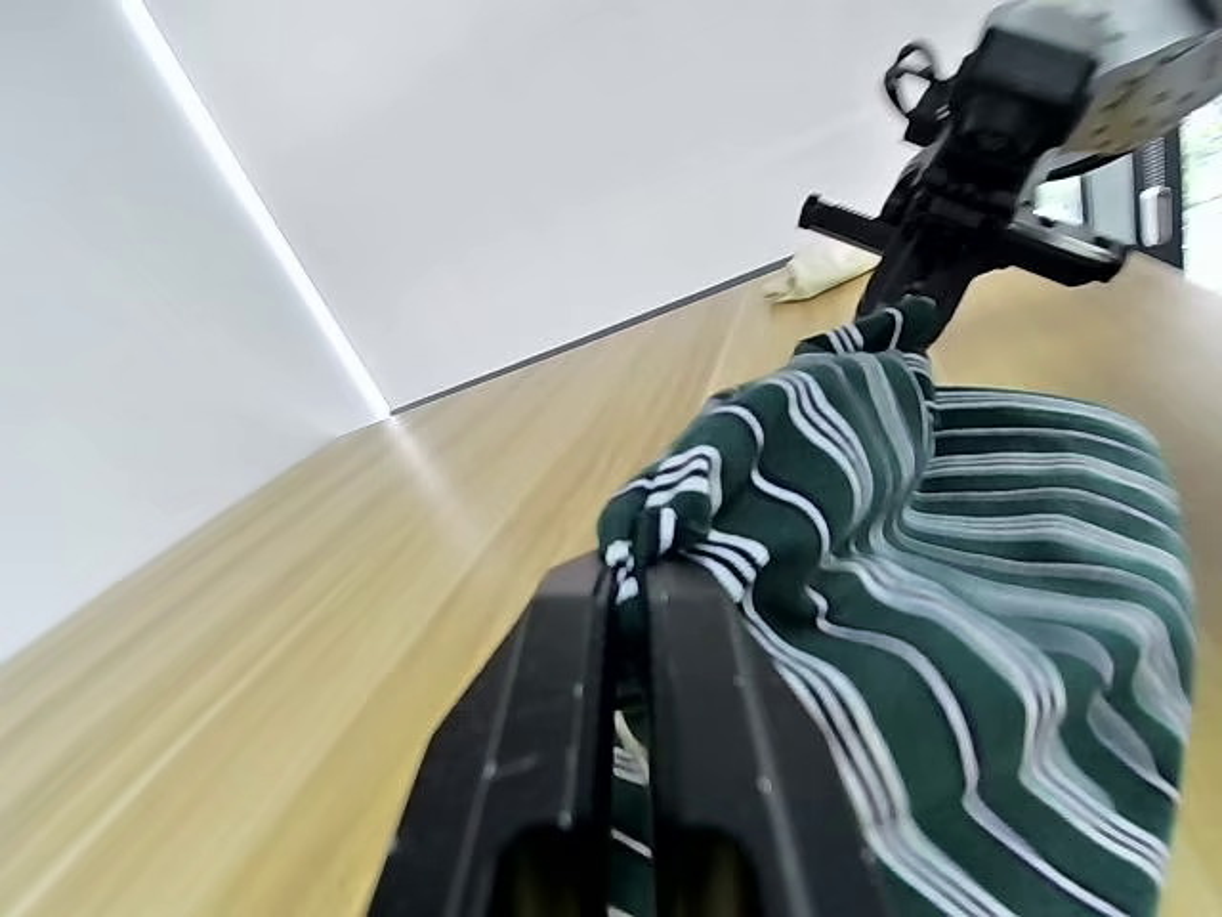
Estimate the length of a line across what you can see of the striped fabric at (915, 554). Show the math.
Physical size ~ 12.4 cm
Edges: (761, 381), (1167, 837)
Size in the image = sqrt((1167 - 761)**2 + (837 - 381)**2) = 611 px
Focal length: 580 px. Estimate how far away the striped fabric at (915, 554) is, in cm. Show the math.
Depth = focal length * physical size / size in the image = 580 * 12.4 / 611 = 11.8 cm
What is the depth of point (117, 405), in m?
0.657
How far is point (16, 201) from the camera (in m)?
0.595
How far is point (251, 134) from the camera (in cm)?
81.1
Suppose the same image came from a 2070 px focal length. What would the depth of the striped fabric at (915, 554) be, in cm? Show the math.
Depth = focal length * physical size / size in the image = 2070 * 12.4 / 611 = 42.0 cm
